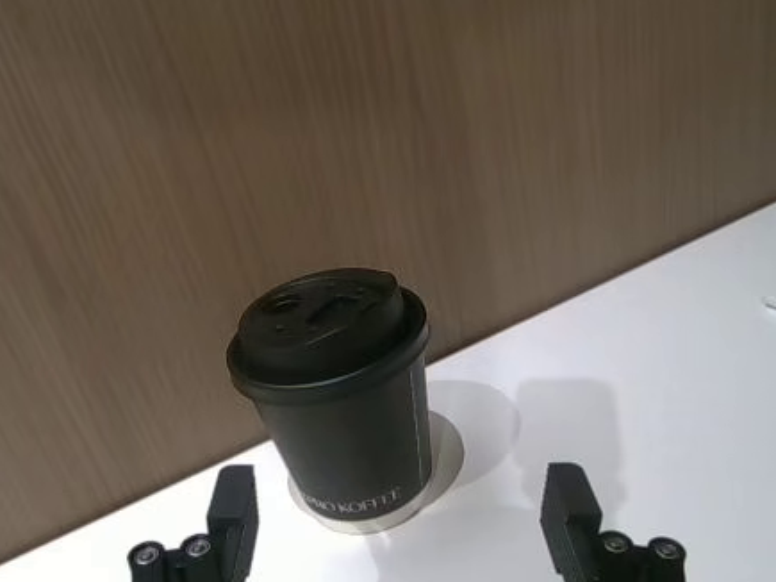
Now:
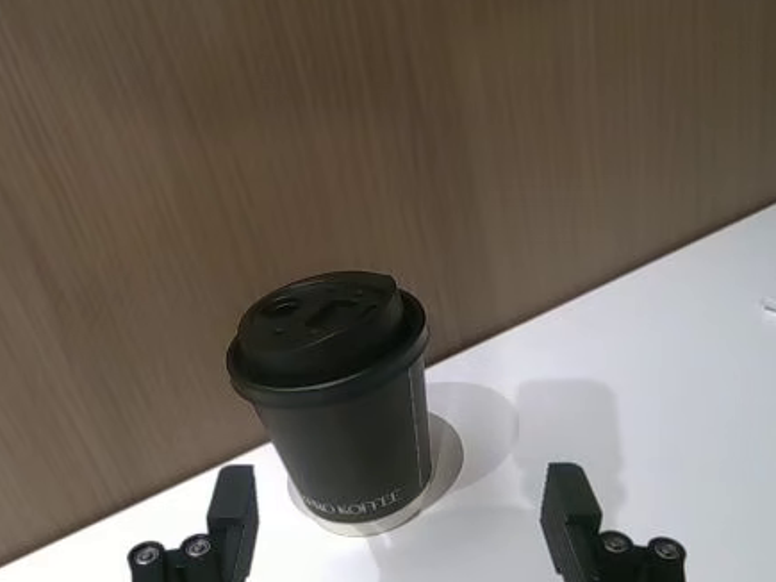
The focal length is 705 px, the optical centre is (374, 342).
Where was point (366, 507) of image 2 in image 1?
[367, 505]
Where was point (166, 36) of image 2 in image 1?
[166, 32]
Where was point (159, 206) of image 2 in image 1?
[159, 203]
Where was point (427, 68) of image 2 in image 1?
[428, 65]
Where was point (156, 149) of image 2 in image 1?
[155, 145]
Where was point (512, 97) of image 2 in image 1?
[513, 94]
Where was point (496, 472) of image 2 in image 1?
[496, 470]
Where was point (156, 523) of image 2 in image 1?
[155, 521]
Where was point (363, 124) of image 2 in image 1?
[363, 120]
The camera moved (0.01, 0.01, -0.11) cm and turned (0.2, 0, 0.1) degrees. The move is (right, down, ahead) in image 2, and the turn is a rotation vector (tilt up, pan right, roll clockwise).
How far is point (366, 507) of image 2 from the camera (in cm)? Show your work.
Same point in image 1: (367, 505)
Lens distortion: small
Without the rotation = (367, 505) rotated by (-0.2, 0, -0.1) degrees = (367, 508)
Disparity in x = 367 - 366 = 1 px, too small to triangulate
Depth ≈ 31.4 cm
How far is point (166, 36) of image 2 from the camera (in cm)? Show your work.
Same point in image 1: (166, 32)
Lens distortion: small
Without the rotation = (166, 32) rotated by (-0.2, 0, -0.1) degrees = (166, 35)
Disparity in y = 35 - 36 = -1 px, too small to triangulate
Depth ≈ 30.8 cm
